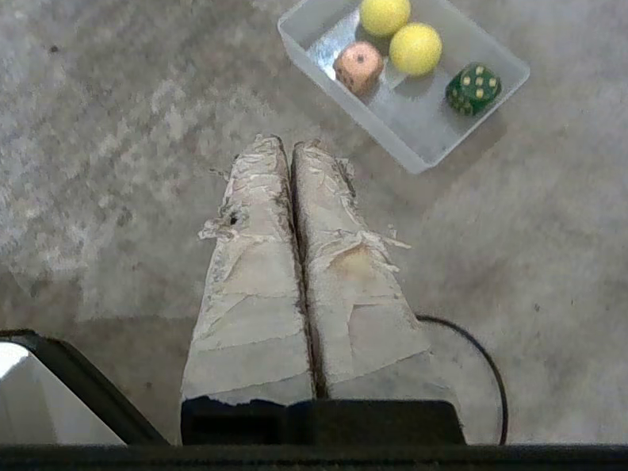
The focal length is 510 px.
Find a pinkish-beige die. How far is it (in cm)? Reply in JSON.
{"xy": [358, 67], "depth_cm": 65.7}
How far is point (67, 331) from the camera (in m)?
0.664
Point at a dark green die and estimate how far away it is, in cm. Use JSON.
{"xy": [472, 88], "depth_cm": 63.5}
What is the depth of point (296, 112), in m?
0.706
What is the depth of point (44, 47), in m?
0.771
